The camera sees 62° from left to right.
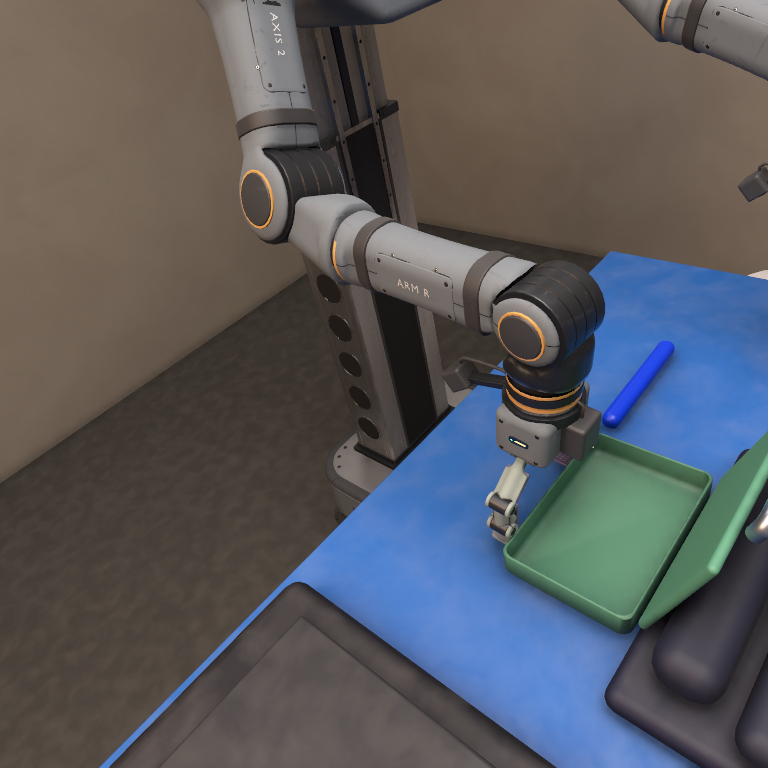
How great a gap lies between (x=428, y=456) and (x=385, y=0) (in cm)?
51.7

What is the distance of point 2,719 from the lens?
135.8 cm

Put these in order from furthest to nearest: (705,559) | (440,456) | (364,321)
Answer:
(364,321), (440,456), (705,559)

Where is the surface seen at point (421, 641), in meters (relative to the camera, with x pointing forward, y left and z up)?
(0.544, -0.032, -0.222)

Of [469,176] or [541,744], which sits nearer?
[541,744]

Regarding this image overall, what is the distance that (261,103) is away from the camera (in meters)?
0.614

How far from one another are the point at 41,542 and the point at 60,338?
0.632 m

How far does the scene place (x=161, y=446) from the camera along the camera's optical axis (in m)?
1.967

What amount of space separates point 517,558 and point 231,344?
192.0 centimetres

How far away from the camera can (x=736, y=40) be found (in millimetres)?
614

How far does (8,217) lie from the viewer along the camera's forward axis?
177.5cm

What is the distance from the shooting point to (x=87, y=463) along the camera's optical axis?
1.973m

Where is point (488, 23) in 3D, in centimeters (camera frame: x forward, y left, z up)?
(208.0, -34.4, 118.7)

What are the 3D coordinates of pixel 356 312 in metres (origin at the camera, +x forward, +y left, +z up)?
(1.119, 0.049, 0.127)

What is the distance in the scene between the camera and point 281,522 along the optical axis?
64.30 inches

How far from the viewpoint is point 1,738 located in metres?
1.325

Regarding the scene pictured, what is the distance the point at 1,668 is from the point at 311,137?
1459mm

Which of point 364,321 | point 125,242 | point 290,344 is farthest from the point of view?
point 290,344

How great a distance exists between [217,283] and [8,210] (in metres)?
0.736

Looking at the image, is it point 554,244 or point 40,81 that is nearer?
point 40,81

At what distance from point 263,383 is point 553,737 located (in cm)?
175.5

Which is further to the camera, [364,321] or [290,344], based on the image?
[290,344]

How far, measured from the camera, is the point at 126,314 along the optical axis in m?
2.125
